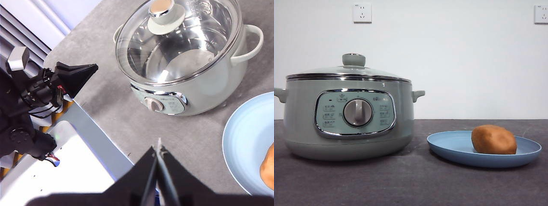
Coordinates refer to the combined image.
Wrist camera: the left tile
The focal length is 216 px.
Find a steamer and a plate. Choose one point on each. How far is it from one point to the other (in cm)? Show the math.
Steamer: at (202, 95), depth ~ 38.6 cm
Plate: at (245, 133), depth ~ 39.6 cm
Gap in the image plane ~ 10.6 cm
Depth gap = 39.6 - 38.6 = 1.0 cm
Total distance = sqrt(gap in the image plane**2 + depth gap**2) = sqrt(10.6**2 + 1.0**2) = 10.6 cm
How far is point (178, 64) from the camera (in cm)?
52.8
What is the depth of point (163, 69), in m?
0.527
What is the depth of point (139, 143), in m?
0.478
